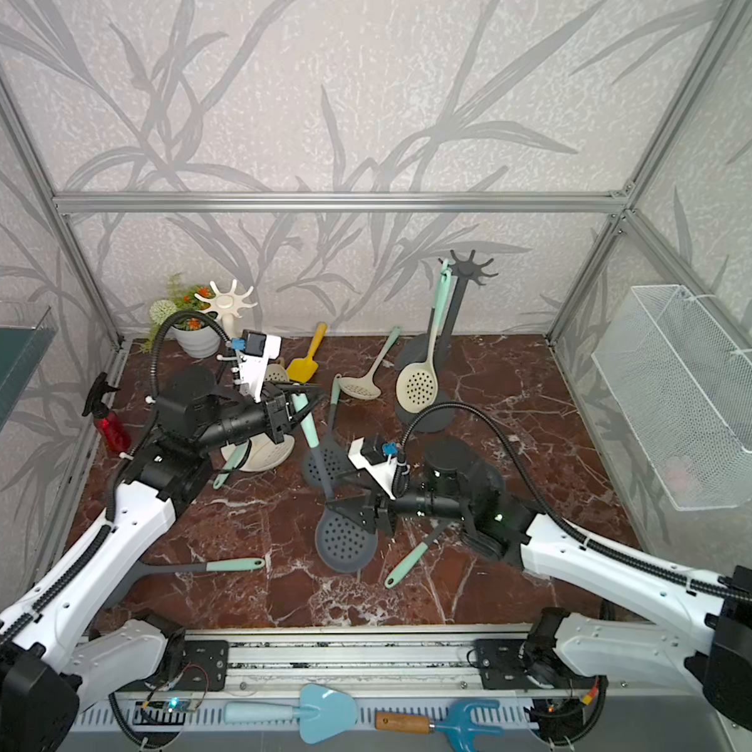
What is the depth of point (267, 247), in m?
1.070
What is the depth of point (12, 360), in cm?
68.6
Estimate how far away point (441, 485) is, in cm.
58.8
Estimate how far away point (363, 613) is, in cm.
80.2
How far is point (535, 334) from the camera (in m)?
1.254
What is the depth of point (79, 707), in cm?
44.6
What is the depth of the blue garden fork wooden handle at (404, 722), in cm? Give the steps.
Real size ≈ 8.8 cm
Edges: (374, 718), (433, 725)
Apparent size = √((433 - 374)² + (725 - 718)²) = 59 px
Focal length ≈ 460 px
Depth = focal length · real size / apparent size = 460 · 8.8 / 59 = 68.6 cm
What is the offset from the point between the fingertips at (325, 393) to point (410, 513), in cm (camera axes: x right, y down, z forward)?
11.7, 16.7, -2.2
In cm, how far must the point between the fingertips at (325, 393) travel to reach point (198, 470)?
21.1
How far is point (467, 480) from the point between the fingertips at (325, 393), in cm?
22.4
